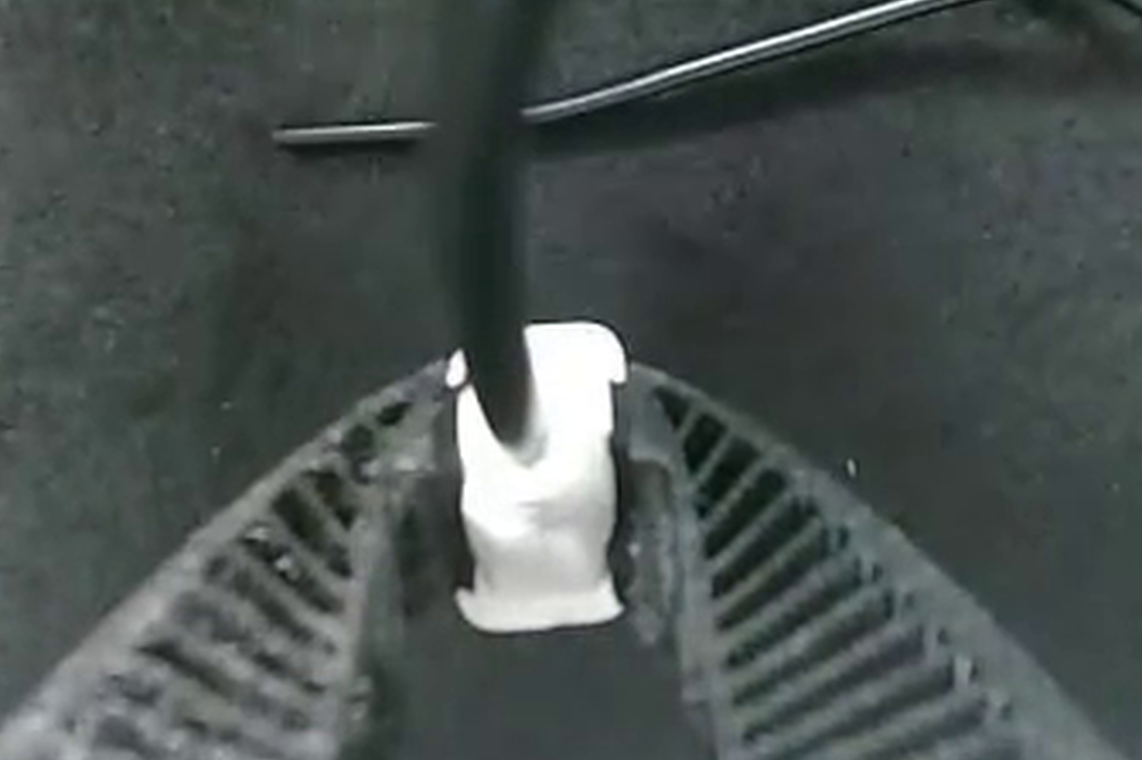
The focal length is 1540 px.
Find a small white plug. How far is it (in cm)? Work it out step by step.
Position in the image: (536, 509)
Edge pixels: (466, 481), (616, 475)
Span in the image = sqrt((616 - 466)^2 + (481 - 475)^2) = 150 px
Actual span ≈ 1.2 cm
Distance = focal length * actual span / span in the image = 1540 * 1.2 / 150 = 12.3 cm
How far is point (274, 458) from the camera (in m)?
0.193
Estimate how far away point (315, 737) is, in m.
0.089
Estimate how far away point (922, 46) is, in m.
0.202
